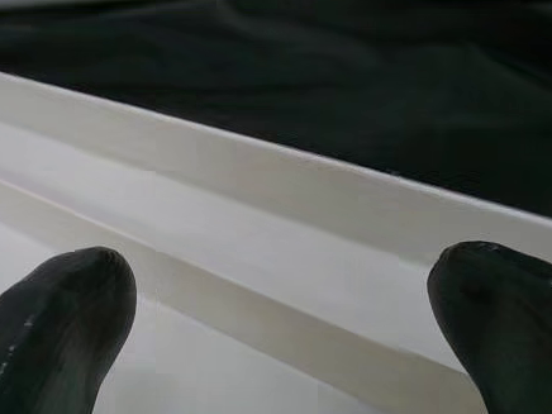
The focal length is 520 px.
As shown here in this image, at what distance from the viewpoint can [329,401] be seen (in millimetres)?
126

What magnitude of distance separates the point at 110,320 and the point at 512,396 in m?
0.065

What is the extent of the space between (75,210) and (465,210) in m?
0.133

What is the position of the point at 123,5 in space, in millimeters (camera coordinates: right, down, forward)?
(-102, -134, 342)

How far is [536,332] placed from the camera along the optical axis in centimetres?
7.3

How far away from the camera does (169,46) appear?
11.20 inches

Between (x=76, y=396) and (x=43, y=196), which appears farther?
(x=43, y=196)

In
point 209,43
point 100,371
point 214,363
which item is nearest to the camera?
point 100,371

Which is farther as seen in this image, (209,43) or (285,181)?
(209,43)

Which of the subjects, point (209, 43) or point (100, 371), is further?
point (209, 43)

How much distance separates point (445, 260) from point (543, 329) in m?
0.028

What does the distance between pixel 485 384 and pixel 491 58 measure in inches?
7.32

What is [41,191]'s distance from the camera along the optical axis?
0.649 ft

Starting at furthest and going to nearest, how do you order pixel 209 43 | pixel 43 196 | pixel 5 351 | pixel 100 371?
pixel 209 43
pixel 43 196
pixel 100 371
pixel 5 351

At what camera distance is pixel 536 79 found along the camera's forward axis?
0.218 m

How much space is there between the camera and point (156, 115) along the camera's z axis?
0.188 meters

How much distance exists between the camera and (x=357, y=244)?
0.512 ft

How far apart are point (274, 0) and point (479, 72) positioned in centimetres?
13.4

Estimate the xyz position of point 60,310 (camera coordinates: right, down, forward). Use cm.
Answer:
(-3.0, 1.4, 6.8)

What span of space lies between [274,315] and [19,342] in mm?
89

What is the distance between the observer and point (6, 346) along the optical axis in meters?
0.059

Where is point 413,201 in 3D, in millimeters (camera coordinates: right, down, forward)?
(38, -1, 146)

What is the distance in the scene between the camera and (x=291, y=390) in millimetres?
130
